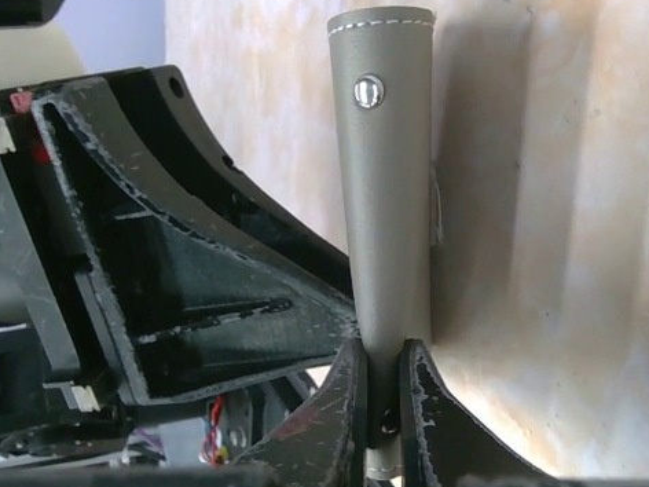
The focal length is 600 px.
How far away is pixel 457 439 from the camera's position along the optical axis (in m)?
0.082

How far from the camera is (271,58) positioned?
33.3cm

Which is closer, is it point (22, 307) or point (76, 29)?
point (22, 307)

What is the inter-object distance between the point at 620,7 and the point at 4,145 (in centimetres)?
15.8

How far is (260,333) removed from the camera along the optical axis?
194 mm

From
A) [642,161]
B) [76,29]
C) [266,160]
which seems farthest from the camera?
[76,29]

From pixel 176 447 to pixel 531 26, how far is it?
0.579m

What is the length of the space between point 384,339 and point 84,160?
101 millimetres

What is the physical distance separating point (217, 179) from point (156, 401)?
0.076 meters

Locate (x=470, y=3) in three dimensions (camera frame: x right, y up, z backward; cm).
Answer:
(4.2, 6.9, -17.0)

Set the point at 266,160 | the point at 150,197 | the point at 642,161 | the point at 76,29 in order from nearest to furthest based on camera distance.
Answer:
the point at 642,161 → the point at 150,197 → the point at 266,160 → the point at 76,29

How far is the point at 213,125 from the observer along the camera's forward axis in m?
0.457

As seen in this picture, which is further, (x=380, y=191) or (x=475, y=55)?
(x=475, y=55)

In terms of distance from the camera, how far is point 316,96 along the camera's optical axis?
0.911 feet

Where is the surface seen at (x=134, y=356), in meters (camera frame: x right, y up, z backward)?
(-0.057, -0.035, -0.189)

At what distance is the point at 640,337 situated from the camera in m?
0.120

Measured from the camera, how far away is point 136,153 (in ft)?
0.591

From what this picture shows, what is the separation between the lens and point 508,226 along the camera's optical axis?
0.522 feet

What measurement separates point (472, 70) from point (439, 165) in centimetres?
3.2

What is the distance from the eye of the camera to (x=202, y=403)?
44.1 cm

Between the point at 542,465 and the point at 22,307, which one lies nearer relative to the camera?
the point at 542,465

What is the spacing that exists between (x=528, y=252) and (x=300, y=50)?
0.598 feet

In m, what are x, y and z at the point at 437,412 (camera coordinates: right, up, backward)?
(0.018, -0.027, -0.093)
